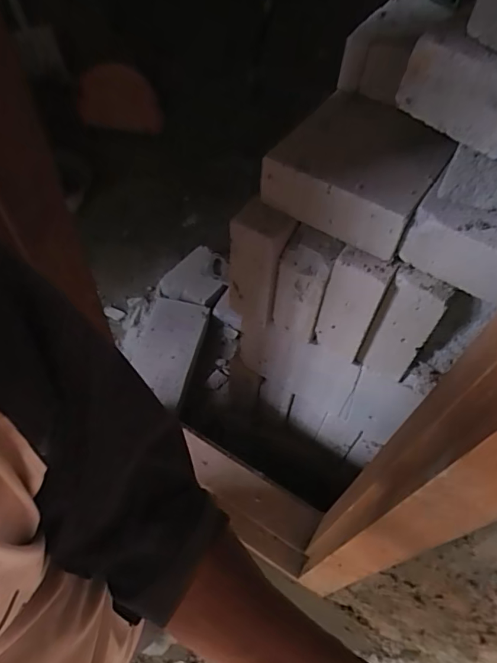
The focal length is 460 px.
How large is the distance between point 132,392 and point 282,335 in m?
0.462

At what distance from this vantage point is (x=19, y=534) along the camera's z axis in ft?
0.748

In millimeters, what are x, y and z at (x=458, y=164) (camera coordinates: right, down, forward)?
(230, -182, 506)

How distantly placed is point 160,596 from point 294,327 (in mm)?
455

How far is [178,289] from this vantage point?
1.677 m

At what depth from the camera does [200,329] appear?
158.5cm

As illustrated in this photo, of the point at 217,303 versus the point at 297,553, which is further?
the point at 217,303

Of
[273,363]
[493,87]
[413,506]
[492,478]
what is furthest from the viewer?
[273,363]

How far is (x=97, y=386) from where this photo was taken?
292 millimetres

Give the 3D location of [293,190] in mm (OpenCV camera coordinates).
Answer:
(56, -177, 584)

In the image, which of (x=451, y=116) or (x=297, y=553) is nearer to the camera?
(x=451, y=116)

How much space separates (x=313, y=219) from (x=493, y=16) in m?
0.267

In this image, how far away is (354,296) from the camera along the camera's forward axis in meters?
0.601

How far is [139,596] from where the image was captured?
35.3 centimetres

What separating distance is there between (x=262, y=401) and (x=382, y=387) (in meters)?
0.364

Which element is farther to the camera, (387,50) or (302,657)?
(387,50)

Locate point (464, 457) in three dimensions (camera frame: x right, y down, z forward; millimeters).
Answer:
(107, 63, 230)

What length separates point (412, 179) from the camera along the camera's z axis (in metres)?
0.558

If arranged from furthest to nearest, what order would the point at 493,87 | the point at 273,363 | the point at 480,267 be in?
1. the point at 273,363
2. the point at 480,267
3. the point at 493,87

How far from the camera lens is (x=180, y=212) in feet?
6.571

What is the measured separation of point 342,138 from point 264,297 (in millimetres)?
260

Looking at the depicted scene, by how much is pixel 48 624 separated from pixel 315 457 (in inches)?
29.42

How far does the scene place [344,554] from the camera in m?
0.466
